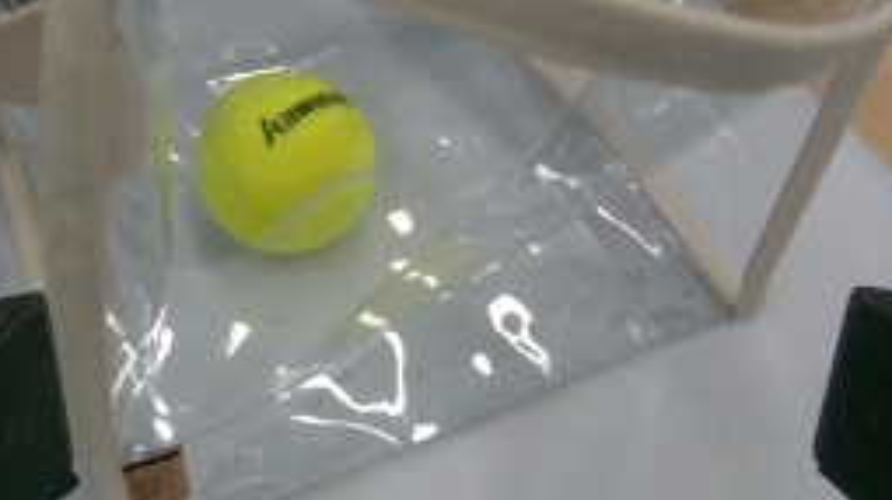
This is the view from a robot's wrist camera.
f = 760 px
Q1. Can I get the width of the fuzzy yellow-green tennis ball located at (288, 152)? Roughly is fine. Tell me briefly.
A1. Probably around 6 cm.

